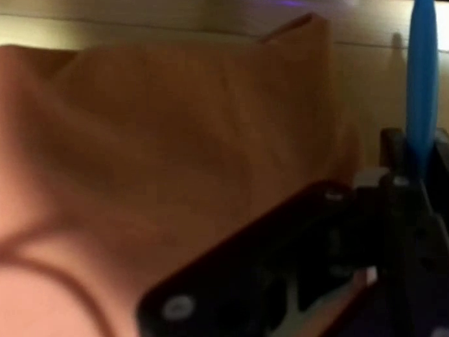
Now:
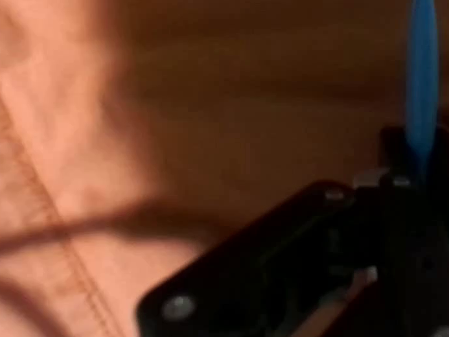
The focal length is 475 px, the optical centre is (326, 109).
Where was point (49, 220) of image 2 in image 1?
out of view
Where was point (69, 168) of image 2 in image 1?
out of view
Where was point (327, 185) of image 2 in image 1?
on the gripper
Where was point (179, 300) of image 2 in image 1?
on the gripper
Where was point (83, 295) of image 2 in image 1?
out of view
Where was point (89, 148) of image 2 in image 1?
out of view
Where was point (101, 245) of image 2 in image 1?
out of view
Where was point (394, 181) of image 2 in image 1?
on the gripper
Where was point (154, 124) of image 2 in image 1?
out of view
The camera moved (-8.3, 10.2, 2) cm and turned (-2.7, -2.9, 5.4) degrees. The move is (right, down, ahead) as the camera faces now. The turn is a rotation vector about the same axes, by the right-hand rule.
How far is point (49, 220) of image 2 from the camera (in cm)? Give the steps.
Match in image 1: out of view, so can't triangulate
Depth ~ 18.5 cm
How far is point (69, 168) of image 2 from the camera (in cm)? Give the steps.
Match in image 1: out of view, so can't triangulate
Depth ~ 18.3 cm
